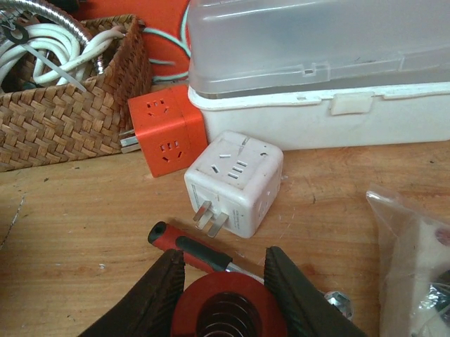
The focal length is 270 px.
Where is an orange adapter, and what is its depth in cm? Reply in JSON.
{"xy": [169, 133], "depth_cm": 23.5}
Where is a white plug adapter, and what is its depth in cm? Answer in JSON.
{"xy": [233, 180], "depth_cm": 18.7}
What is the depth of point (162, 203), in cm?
24.9
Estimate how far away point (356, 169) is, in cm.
25.6
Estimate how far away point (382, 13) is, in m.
0.186
